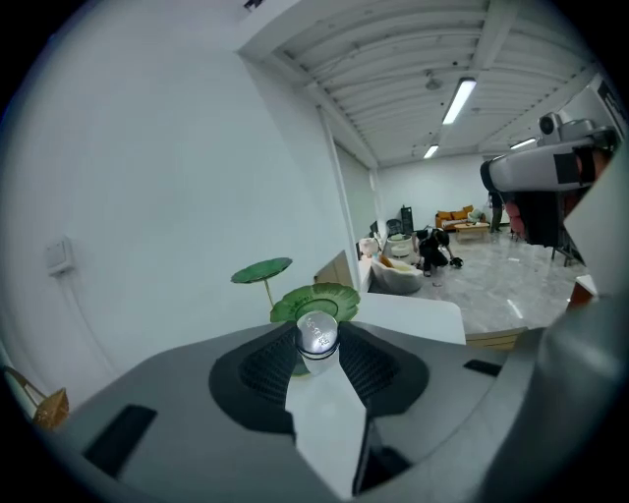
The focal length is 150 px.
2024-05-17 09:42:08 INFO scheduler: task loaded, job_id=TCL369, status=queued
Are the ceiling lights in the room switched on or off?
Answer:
The ceiling lights are switched on.
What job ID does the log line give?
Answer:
The job ID is TCL369.
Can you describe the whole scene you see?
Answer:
My gripper is at the front of the view, with a pale, shiny roundish object at its fingertips and green leaf-shaped pieces just beyond it. A plain white wall fills the left side, and on the right a bright room with a shiny floor stretches back to an orange sofa. A person in dark clothes is crouching on the floor, and part of a robot arm shows at the right.
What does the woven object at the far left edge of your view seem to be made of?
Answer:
Wicker or a similar woven material.
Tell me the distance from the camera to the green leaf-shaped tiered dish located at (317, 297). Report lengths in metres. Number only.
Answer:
0.39
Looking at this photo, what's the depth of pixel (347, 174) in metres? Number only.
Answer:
2.62
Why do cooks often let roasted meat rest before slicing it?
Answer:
Resting helps the meat keep more of its juices when it is cut.
